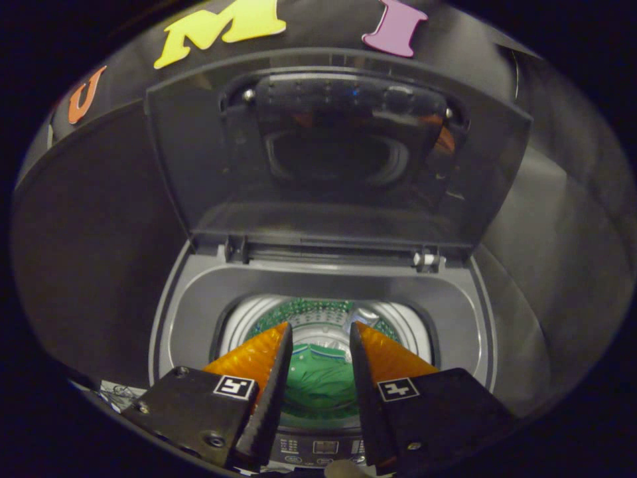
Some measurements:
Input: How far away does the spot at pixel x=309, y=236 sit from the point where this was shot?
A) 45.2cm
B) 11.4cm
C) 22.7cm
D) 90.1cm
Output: C
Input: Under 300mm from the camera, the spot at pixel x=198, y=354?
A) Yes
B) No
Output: A
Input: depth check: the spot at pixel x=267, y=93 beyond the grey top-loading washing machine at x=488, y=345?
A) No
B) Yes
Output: A
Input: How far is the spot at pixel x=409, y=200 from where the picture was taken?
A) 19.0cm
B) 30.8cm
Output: A
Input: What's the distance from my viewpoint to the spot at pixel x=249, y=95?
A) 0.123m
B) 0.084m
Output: A
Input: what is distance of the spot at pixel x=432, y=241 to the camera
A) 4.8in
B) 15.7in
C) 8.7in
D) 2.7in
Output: C
